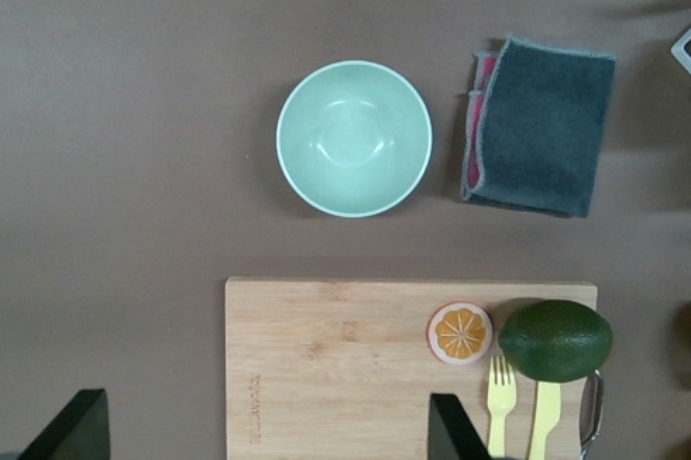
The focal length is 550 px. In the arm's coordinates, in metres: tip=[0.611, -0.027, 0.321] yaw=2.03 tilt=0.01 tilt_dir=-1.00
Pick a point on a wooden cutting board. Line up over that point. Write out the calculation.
Wooden cutting board: pixel (332, 368)
Spot straight below the gripper: (296, 233)
Error right in the image ≈ 0.029 m
Error up in the image ≈ -0.122 m
Image right, in the arm's axes = (cos(yaw), sin(yaw)) = (cos(2.03), sin(2.03)) = (-0.443, 0.896)
Image up, in the arm's axes = (-sin(yaw), cos(yaw)) = (-0.896, -0.443)
Move = error right × image right + error up × image up = 0.029 × (-0.443, 0.896) + (-0.122) × (-0.896, -0.443) = (0.096, 0.080) m
New position = tip + move = (0.611, -0.027) + (0.096, 0.080) = (0.707, 0.053) m
Length of the move = √(0.096² + 0.080²) = 0.125 m
Lined up to begin with (within 0.02 m)? 0.125 ≥ 0.02, so no
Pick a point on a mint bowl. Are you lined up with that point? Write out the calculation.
Mint bowl: pixel (354, 124)
Spot straight below the gripper: (296, 233)
Error right in the image ≈ 0.050 m
Error up in the image ≈ 0.095 m
Image right, in the arm's axes = (cos(yaw), sin(yaw)) = (cos(2.03), sin(2.03)) = (-0.443, 0.896)
Image up, in the arm's axes = (-sin(yaw), cos(yaw)) = (-0.896, -0.443)
Move = error right × image right + error up × image up = 0.050 × (-0.443, 0.896) + 0.095 × (-0.896, -0.443) = (-0.107, 0.003) m
New position = tip + move = (0.611, -0.027) + (-0.107, 0.003) = (0.504, -0.024) m
Length of the move = √((-0.107)² + 0.003²) = 0.107 m
Lined up (within 0.02 m)? 0.107 ≥ 0.02, so no
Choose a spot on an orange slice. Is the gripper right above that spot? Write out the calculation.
Orange slice: pixel (461, 332)
Spot straight below the gripper: (296, 233)
Error right in the image ≈ 0.144 m
Error up in the image ≈ -0.088 m
Image right, in the arm's axes = (cos(yaw), sin(yaw)) = (cos(2.03), sin(2.03)) = (-0.443, 0.896)
Image up, in the arm's axes = (-sin(yaw), cos(yaw)) = (-0.896, -0.443)
Move = error right × image right + error up × image up = 0.144 × (-0.443, 0.896) + (-0.088) × (-0.896, -0.443) = (0.015, 0.168) m
New position = tip + move = (0.611, -0.027) + (0.015, 0.168) = (0.626, 0.141) m
Length of the move = √(0.015² + 0.168²) = 0.169 m
Lined up (within 0.02 m)? 0.169 ≥ 0.02, so no
